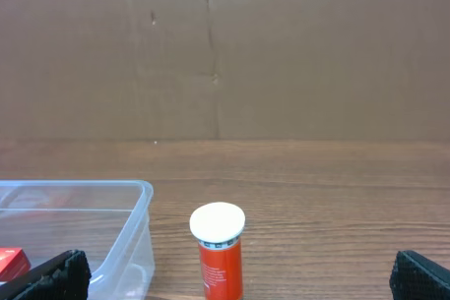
With x growing to the right, is centre_x minus the container seen at (46,216)'s x greater than zero? Answer: Yes.
Was the camera aimed too far left to have the container seen at (46,216) centred? Answer: No.
